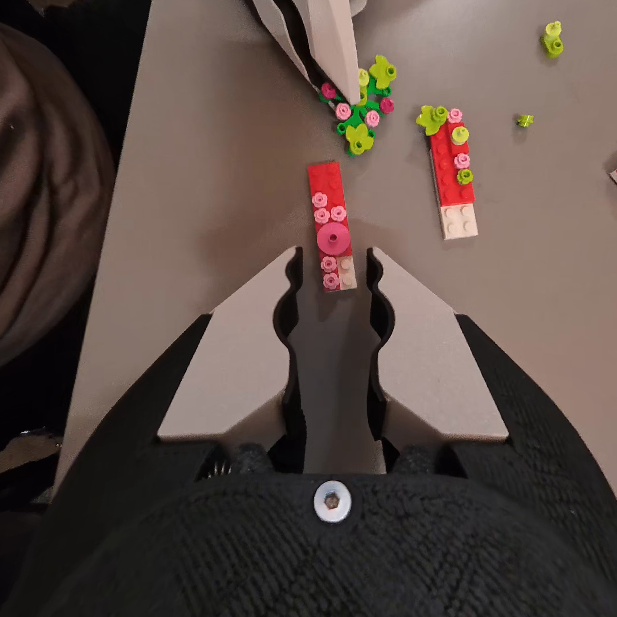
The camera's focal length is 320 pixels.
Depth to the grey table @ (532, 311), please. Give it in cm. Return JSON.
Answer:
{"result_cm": 14.5}
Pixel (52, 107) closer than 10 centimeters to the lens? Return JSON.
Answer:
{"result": false}
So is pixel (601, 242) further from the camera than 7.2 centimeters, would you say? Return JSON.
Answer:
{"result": true}
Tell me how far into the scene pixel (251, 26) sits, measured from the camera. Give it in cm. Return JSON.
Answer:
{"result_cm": 17.1}
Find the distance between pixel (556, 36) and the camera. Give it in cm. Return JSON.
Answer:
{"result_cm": 14.4}
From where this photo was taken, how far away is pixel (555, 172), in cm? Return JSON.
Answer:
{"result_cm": 14.6}
